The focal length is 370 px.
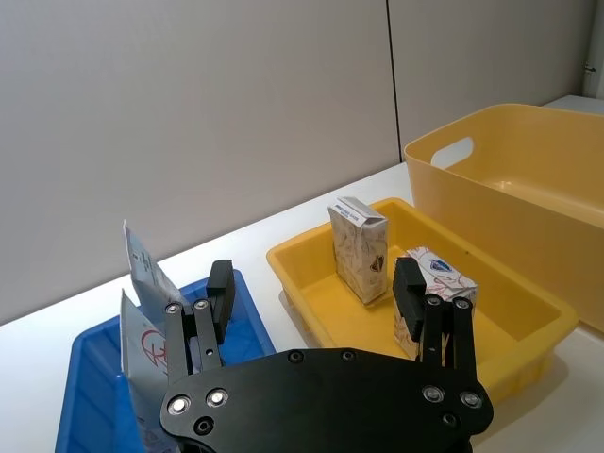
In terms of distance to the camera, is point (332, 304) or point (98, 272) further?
point (98, 272)

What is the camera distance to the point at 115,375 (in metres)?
0.398

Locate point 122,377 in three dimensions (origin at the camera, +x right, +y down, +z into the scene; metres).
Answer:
(-0.196, 0.160, 0.401)

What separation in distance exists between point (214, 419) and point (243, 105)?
0.497 m

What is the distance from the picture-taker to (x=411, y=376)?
108mm

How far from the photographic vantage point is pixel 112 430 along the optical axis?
0.344 meters

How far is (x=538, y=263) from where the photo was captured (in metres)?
0.343

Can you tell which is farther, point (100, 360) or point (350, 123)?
point (350, 123)

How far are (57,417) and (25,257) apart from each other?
24.5cm

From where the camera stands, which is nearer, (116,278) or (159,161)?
(159,161)

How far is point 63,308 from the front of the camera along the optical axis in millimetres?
561

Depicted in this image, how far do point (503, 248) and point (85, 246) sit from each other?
552 millimetres

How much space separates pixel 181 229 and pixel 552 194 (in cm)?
54.7

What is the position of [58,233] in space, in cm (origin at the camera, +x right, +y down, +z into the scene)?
(-34.6, 0.4, 52.2)

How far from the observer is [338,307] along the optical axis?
0.429 meters

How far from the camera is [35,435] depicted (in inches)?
14.93

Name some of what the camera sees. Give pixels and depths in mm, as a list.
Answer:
- taller cream carton [359, 248]: 386 mm

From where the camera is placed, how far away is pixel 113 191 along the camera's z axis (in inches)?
20.57
